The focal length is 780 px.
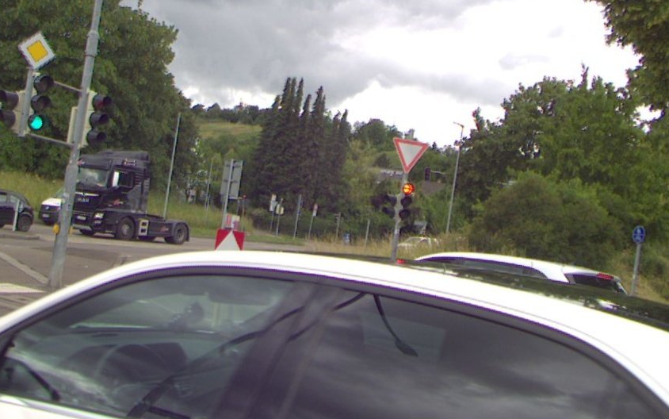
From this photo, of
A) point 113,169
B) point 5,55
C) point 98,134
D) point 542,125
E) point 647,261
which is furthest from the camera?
point 5,55

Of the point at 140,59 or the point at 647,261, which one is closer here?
the point at 647,261

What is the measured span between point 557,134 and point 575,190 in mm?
9651

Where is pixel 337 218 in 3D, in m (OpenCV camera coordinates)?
(0.14, 0.92, 79.34)

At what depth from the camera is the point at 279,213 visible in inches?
2859

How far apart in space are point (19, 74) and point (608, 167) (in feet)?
130

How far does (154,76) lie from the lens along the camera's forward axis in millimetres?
61484

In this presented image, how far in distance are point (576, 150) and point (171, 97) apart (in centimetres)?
3904

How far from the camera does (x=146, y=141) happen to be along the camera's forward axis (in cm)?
6544

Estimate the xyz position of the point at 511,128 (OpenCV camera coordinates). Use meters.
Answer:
(9.91, -4.42, 45.27)

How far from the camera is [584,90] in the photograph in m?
37.2

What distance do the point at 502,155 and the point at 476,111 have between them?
9.21 ft

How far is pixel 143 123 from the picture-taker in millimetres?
61230

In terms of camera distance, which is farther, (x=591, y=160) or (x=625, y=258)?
(x=591, y=160)

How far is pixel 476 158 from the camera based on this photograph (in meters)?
44.7

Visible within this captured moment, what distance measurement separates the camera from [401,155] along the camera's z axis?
18073 mm

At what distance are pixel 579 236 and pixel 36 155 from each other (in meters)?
40.9

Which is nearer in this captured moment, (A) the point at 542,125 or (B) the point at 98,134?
(B) the point at 98,134

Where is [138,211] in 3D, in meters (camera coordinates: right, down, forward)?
(-8.57, 0.08, 33.51)

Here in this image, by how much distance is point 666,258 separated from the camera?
94.2 ft

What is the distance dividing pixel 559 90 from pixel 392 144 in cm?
3111

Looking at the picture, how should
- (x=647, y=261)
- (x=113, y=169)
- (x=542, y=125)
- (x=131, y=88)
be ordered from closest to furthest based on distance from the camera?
(x=647, y=261) → (x=113, y=169) → (x=542, y=125) → (x=131, y=88)

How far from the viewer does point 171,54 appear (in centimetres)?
6047
